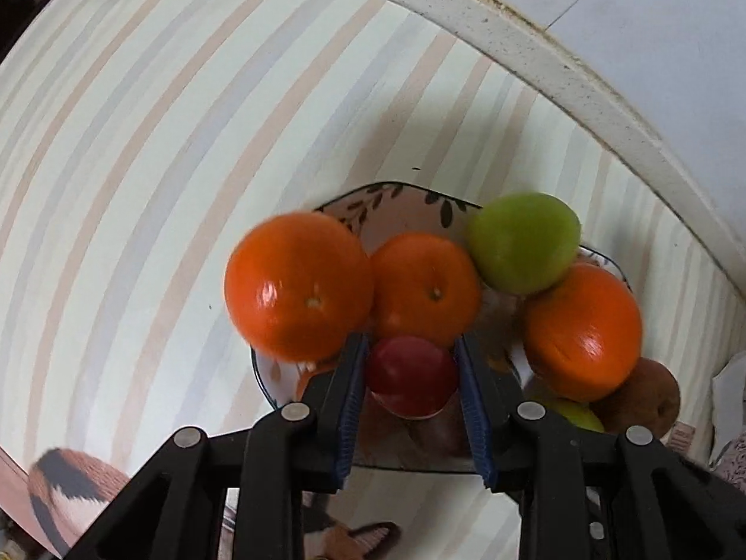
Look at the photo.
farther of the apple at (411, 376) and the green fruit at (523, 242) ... The green fruit
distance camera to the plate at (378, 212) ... 0.200 m
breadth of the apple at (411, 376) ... 0.030 m
